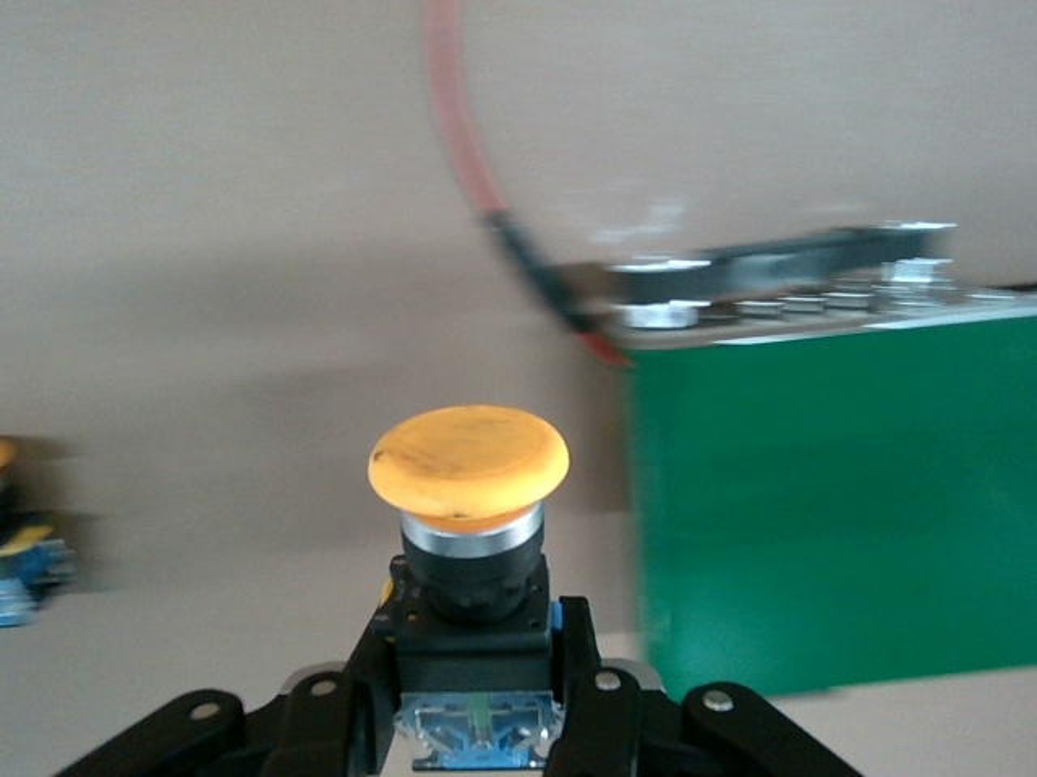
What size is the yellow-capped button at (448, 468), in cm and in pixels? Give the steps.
Real size ~ 3.8 cm
Endpoints: (368, 468), (566, 468)
Size in pixels = 566 - 368 = 198 px
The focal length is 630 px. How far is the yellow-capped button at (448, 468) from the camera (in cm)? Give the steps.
Depth = focal length * real size / size in pixels = 630 * 3.8 / 198 = 12.1 cm
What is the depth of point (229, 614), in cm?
30.4
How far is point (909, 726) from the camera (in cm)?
35.5
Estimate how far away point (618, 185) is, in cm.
24.5
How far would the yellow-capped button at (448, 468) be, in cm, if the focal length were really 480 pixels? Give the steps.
Depth = focal length * real size / size in pixels = 480 * 3.8 / 198 = 9.2 cm
